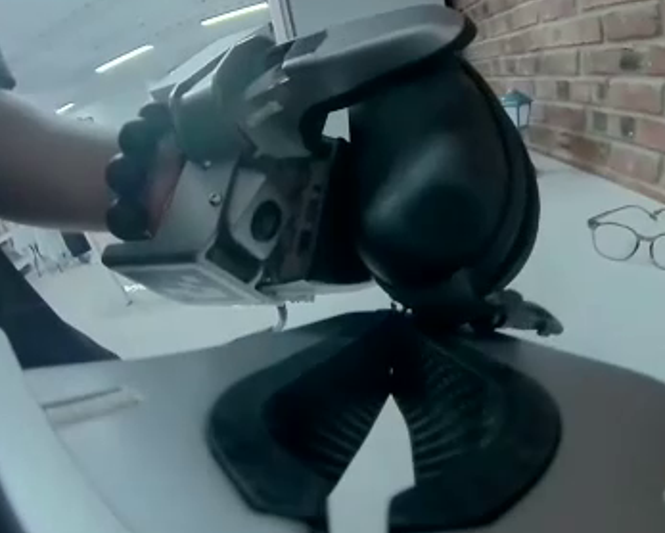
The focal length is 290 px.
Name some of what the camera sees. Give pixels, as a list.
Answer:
- case [432,186]

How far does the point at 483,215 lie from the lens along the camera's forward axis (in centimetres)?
9.7

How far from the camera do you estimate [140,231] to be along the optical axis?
135 mm

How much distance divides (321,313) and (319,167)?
252mm

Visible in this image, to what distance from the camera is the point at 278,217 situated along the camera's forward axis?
0.453 ft

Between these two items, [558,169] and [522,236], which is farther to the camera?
[558,169]

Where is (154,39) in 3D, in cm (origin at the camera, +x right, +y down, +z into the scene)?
(-280.5, -295.1, 315.2)

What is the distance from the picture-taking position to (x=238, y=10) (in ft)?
9.830

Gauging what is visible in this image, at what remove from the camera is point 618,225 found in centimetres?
29.0

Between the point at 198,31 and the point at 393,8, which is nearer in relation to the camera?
the point at 393,8

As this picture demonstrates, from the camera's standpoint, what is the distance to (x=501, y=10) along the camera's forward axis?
1.460 feet

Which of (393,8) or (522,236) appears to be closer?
(522,236)

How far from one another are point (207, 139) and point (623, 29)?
1.844ft

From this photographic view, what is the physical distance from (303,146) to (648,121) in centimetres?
51.3

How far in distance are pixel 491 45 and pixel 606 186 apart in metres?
0.527

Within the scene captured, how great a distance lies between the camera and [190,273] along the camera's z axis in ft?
0.428

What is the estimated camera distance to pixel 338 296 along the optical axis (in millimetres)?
394

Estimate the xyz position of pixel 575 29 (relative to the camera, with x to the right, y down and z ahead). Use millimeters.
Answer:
(429, -396, 278)
